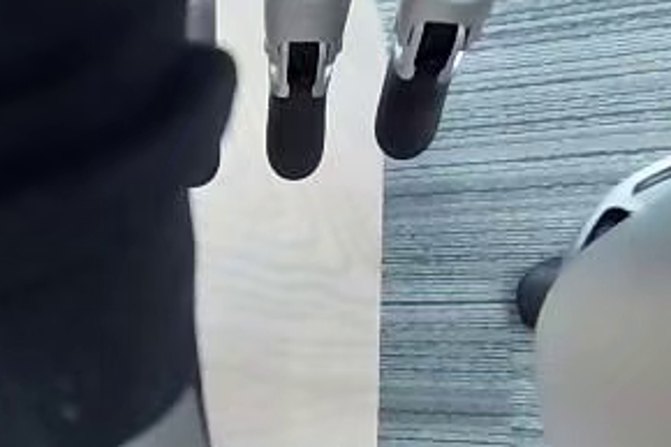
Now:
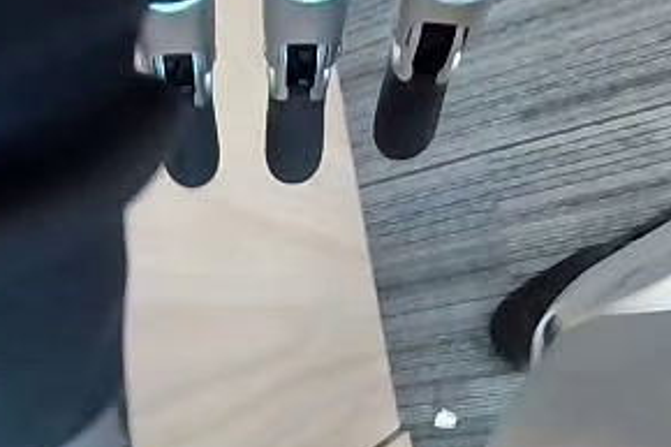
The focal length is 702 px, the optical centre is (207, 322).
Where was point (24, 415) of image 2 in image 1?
on the gripper
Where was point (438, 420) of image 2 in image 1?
out of view
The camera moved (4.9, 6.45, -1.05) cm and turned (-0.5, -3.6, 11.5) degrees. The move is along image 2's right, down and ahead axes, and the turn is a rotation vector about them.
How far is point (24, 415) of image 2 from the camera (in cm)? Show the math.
In image 1: it moves with the camera, so can't triangulate
Depth by eye: about 6.3 cm
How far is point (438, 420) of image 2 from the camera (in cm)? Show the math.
In image 1: out of view, so can't triangulate
Depth by eye: about 58.8 cm
